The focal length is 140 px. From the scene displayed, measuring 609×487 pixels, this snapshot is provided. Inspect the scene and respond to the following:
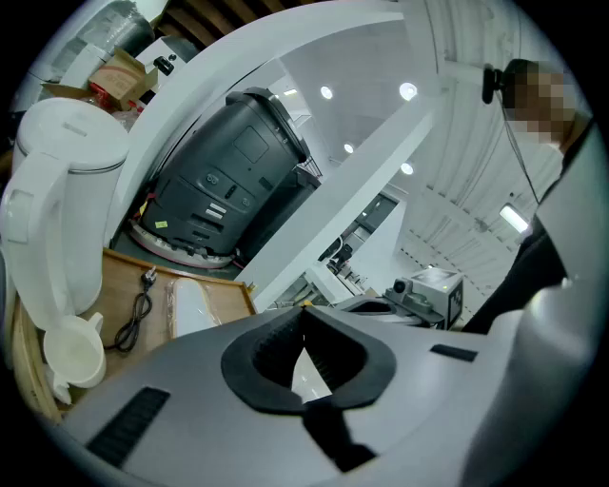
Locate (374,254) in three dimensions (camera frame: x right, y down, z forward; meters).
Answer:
(2.404, 0.509, 4.518)

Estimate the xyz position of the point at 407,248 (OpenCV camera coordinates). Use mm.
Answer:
(3438, 309, 4095)

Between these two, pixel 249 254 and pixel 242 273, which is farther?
pixel 249 254

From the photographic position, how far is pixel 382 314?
0.150m

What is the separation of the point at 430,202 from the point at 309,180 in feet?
8.716

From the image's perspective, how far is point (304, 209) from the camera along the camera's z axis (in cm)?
87.2

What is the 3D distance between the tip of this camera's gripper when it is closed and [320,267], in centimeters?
121.2

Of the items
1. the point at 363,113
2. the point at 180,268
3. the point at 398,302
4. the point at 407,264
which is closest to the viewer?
the point at 398,302

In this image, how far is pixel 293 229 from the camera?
0.861 meters

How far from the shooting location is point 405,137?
691 millimetres

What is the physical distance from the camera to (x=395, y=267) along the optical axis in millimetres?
4205

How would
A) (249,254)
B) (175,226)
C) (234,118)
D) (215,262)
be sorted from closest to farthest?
1. (234,118)
2. (175,226)
3. (215,262)
4. (249,254)

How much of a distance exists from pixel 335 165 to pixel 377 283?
207.66 inches

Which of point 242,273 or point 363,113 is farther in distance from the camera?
point 363,113

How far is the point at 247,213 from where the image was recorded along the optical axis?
33.14 inches

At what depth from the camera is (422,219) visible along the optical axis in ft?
8.921

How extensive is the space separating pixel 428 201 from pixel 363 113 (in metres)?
3.448

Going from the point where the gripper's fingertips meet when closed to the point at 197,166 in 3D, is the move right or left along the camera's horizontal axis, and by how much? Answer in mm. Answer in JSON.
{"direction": "left", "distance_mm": 485}

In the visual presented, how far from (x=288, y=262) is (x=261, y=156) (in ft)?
1.946

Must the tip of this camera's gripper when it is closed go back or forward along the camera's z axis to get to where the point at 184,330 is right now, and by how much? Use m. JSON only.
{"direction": "forward", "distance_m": 0.087}

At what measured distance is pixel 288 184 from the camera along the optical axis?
116.3cm

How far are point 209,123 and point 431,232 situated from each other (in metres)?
4.307

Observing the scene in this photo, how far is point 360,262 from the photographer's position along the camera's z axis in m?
4.526

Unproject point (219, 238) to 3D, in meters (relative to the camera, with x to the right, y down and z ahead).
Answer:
(-0.513, -0.007, 0.808)

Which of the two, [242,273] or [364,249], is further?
[364,249]

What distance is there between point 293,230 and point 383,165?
26.36 inches

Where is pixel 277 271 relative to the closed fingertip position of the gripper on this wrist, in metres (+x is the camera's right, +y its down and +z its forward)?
(-0.156, 0.133, 0.700)
